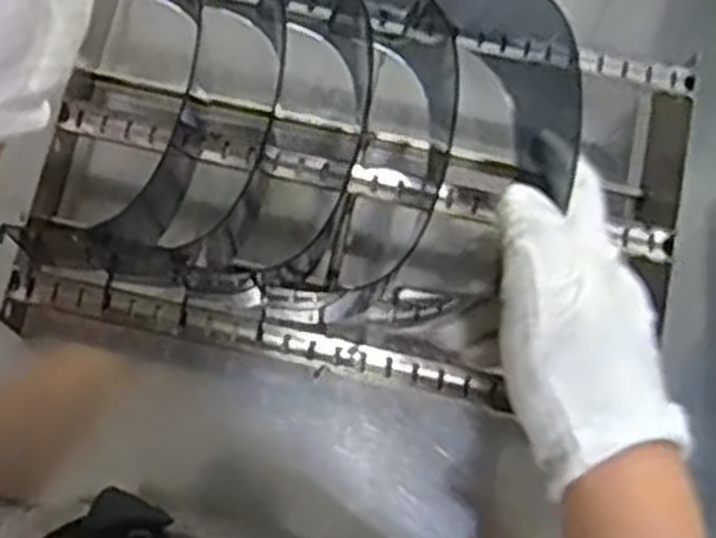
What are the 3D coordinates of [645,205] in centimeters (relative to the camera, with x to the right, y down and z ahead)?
(15.2, -3.4, 56.2)

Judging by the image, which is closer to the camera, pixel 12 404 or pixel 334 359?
pixel 334 359

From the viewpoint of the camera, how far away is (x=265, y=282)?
0.481 m

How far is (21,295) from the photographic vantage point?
458 millimetres

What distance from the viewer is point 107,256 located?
0.465 metres

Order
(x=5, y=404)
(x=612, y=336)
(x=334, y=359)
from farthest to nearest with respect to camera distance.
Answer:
(x=5, y=404)
(x=334, y=359)
(x=612, y=336)

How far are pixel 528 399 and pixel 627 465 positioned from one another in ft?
0.131

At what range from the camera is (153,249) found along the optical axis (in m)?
0.476

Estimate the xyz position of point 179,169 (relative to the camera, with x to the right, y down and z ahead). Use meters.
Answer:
(-0.087, -0.049, 0.482)

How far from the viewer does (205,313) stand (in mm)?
468

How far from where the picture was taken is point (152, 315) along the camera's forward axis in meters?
0.469

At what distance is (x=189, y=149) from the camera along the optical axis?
0.484 m

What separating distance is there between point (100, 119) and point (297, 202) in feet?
0.348

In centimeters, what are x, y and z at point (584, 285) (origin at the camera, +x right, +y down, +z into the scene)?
(8.3, 0.6, 38.8)

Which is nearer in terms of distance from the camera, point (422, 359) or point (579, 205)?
point (579, 205)

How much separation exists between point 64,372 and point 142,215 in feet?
0.980

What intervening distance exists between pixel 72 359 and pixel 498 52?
39.7cm

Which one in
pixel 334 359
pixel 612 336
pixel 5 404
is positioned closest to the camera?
pixel 612 336

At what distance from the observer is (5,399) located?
72.3 cm

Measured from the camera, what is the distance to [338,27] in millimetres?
501

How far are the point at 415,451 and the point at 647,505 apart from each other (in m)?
0.182

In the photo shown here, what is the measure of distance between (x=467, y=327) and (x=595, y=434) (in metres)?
0.107

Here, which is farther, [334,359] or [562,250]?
[334,359]
